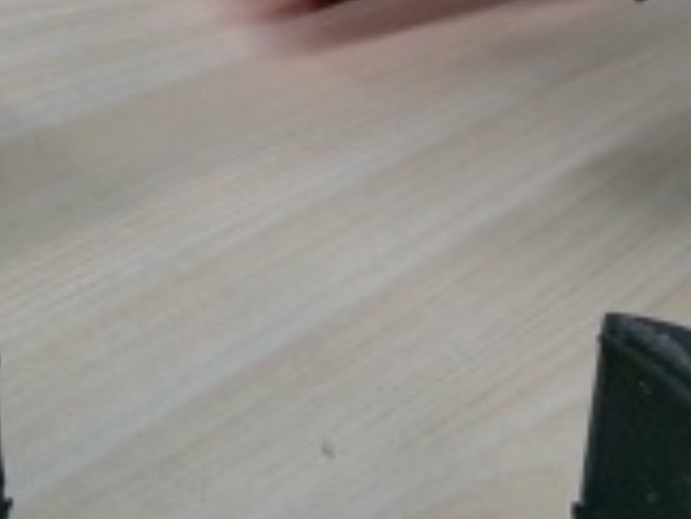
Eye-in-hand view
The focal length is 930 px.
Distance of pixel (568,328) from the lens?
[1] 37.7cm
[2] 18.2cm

2

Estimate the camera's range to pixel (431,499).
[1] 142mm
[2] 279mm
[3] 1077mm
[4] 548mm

1

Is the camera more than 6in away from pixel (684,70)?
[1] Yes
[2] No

1

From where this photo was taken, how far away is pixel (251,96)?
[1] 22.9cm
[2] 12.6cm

1

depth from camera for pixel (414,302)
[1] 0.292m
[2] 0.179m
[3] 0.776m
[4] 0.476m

2

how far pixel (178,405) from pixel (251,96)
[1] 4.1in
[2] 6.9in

1

